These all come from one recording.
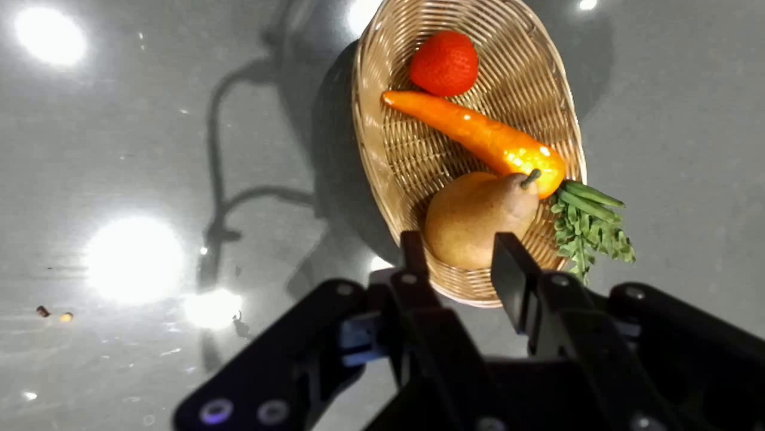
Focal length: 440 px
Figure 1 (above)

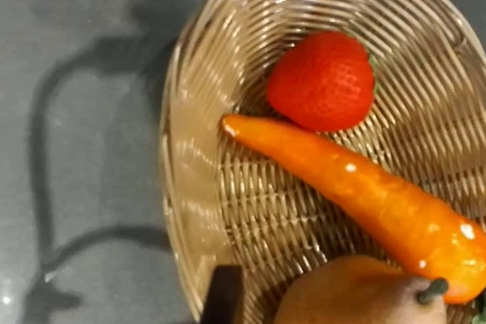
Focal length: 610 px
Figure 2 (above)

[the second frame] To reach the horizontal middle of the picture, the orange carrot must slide left.
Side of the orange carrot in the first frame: right.
